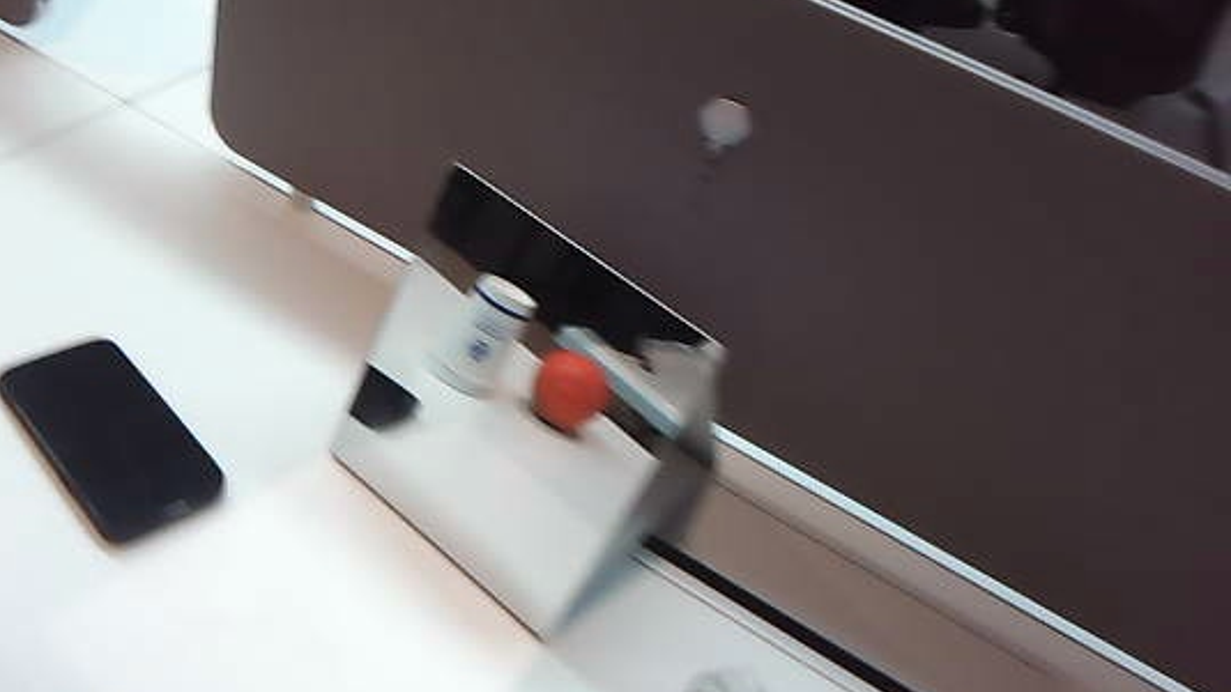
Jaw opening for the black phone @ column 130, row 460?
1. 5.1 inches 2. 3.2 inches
2.
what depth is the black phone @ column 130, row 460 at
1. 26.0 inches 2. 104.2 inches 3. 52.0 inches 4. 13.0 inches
1.
